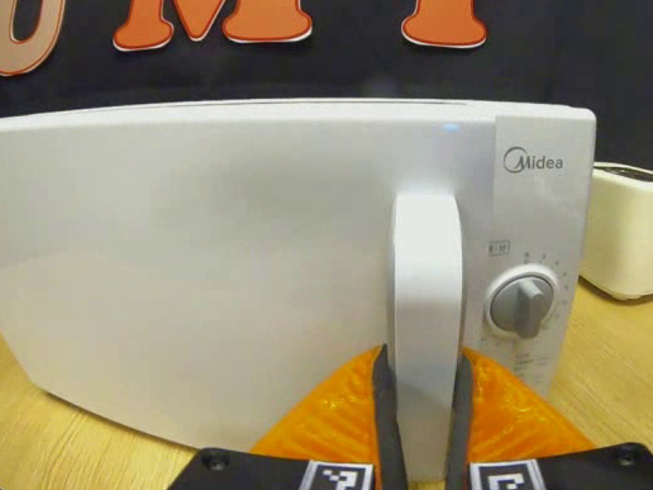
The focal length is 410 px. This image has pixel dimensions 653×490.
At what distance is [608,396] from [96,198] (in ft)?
1.208

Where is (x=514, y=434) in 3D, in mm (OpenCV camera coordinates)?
(48, 64, 95)

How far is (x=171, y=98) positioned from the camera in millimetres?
649

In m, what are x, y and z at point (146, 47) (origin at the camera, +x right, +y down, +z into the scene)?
(-0.349, -0.375, 0.602)

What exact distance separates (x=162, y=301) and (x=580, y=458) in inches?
6.75

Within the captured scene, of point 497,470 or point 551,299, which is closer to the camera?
point 497,470

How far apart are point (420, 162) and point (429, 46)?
603 mm

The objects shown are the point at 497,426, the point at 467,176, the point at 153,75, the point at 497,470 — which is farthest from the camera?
the point at 153,75

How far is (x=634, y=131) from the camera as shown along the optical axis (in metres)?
0.560

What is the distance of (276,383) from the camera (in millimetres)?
184

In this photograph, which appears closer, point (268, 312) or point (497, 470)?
point (497, 470)

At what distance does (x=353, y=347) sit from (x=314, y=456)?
0.075 meters

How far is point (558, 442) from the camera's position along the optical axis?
87mm

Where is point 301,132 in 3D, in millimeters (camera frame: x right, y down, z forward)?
(-10, -45, 138)

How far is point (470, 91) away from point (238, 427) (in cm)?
68.0

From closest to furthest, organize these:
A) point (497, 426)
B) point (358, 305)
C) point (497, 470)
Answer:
point (497, 470)
point (497, 426)
point (358, 305)

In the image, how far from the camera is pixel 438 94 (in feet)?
2.102

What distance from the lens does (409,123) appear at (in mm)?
131

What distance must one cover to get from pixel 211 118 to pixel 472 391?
0.463 feet

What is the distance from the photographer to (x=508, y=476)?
72 mm

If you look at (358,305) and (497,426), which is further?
(358,305)

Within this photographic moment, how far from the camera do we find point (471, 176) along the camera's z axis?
0.132 meters

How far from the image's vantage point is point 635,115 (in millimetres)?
573
